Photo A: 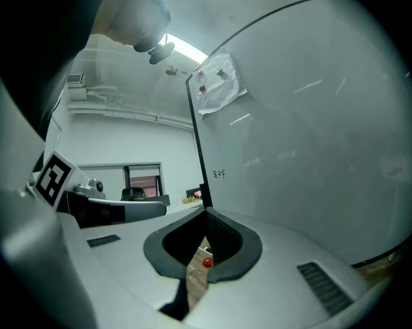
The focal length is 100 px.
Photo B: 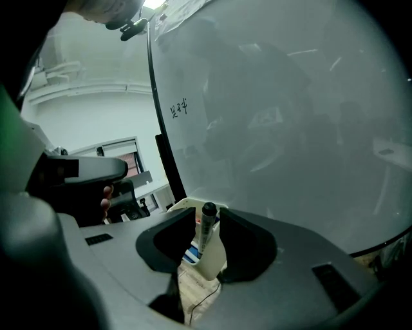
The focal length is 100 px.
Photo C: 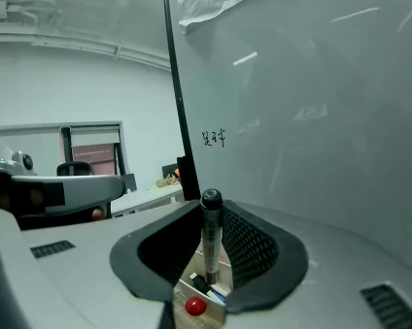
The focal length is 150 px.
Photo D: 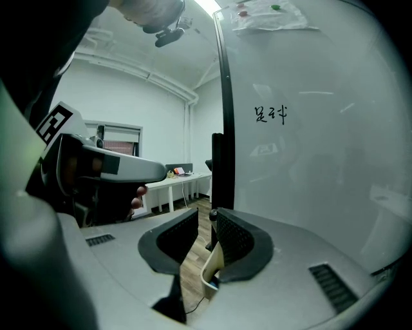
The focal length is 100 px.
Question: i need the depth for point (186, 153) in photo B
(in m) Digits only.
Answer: 0.19

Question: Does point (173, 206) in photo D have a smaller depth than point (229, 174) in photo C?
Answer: nope

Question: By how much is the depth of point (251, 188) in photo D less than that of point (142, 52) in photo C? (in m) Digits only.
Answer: 1.63

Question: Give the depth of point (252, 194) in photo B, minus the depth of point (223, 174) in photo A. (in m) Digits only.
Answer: -0.17

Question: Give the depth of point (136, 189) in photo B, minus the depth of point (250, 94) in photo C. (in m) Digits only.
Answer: 1.32

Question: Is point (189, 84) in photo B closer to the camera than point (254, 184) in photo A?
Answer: yep

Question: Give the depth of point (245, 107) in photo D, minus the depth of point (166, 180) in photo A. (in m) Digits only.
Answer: -2.02

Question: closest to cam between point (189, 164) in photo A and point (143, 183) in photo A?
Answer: point (143, 183) in photo A

